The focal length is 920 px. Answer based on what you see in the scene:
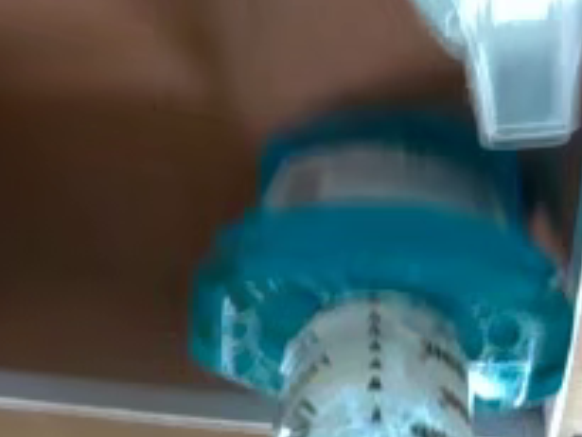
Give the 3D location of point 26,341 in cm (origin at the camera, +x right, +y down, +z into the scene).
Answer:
(-9.5, 4.4, 34.1)

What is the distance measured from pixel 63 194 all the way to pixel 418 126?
0.404 feet

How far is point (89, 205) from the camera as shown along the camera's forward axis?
320mm

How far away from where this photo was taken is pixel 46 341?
1.117 ft

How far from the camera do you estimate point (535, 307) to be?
0.620 feet

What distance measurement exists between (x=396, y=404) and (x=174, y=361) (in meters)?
0.211

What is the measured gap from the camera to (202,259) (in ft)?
1.055

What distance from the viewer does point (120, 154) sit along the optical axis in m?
0.312

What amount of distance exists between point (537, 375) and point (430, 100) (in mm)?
122

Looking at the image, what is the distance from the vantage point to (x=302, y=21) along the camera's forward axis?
0.948 ft

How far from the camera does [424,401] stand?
5.38 inches

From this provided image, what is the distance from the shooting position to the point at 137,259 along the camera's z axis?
325 mm

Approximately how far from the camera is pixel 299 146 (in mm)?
303

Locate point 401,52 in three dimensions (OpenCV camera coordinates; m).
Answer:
(0.035, -0.053, 0.289)

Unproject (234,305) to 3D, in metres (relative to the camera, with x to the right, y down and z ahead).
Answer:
(-0.011, 0.017, 0.185)
